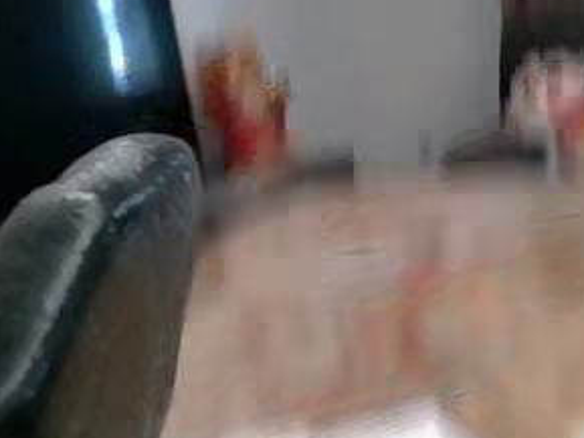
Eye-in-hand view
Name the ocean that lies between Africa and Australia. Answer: The Indian Ocean lies between Africa and Australia.
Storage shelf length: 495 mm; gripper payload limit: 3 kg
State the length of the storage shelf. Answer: 495 mm
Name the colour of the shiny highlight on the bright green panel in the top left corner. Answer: The panel in the top left corner is black rather than bright green, and its highlight is pale bluish-white.
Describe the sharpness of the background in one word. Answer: Blurry
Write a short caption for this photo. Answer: A dark, rounded gripper part sits at the left of a heavily blurred scene with a pinkish-beige surface and a red and orange shape behind it.
50 centimeters — is the point at x=346, y=325 closer than that to the camera? Answer: Nope.
